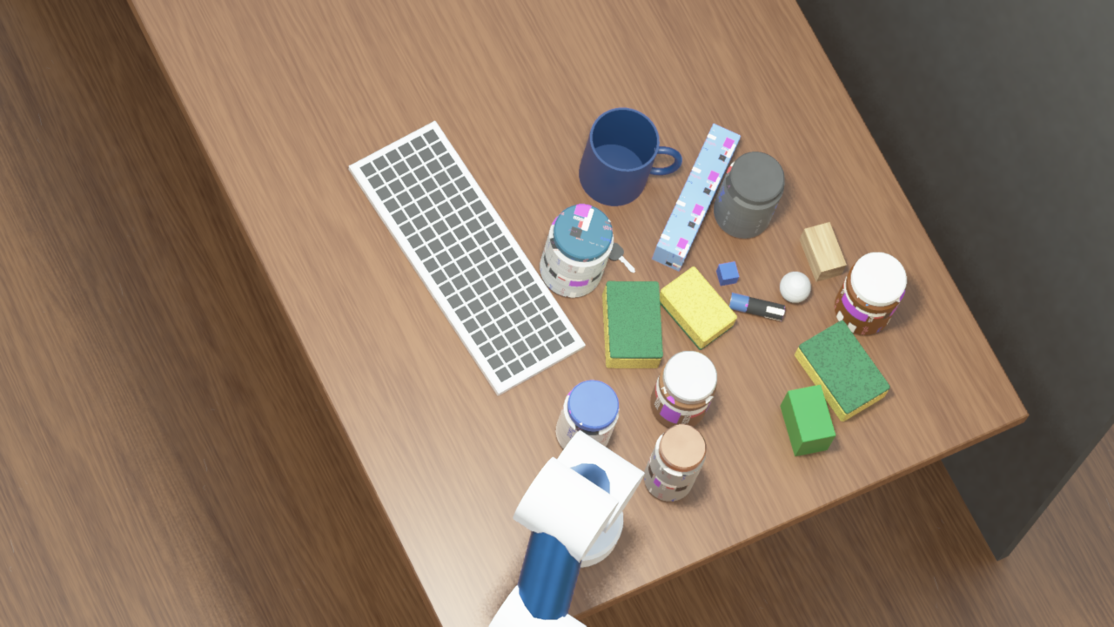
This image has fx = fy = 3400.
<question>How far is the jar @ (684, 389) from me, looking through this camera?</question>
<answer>4.18m.</answer>
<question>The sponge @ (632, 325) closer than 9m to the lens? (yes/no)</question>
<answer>Yes.</answer>
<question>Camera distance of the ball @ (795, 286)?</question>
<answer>4.32m.</answer>
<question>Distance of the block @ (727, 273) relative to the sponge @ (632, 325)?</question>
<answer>0.15m.</answer>
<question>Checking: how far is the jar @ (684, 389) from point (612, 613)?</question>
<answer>0.90m.</answer>
